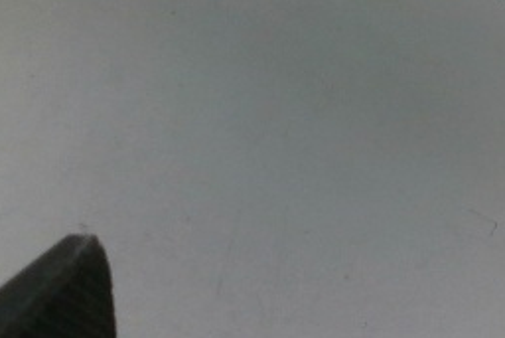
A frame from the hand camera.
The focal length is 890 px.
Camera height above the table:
16.0 in
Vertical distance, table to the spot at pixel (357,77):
0.0 in
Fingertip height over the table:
11.5 in
